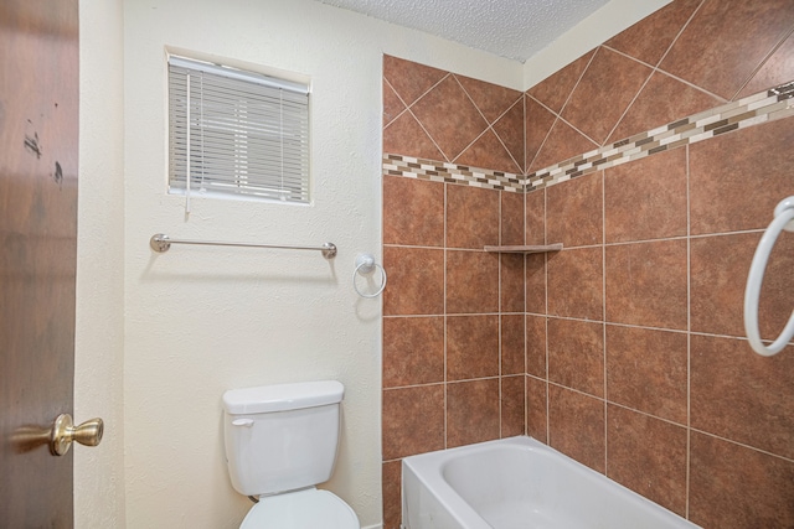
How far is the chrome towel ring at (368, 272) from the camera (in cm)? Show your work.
Endpoints: (369, 254), (369, 298)
Physical size: about 19.4 cm
Size in pixels = 298 - 254 = 44 px
Focal length: about 350 px
Distance from the camera = focal length * physical size / size in pixels = 350 * 19.4 / 44 = 154.3 cm
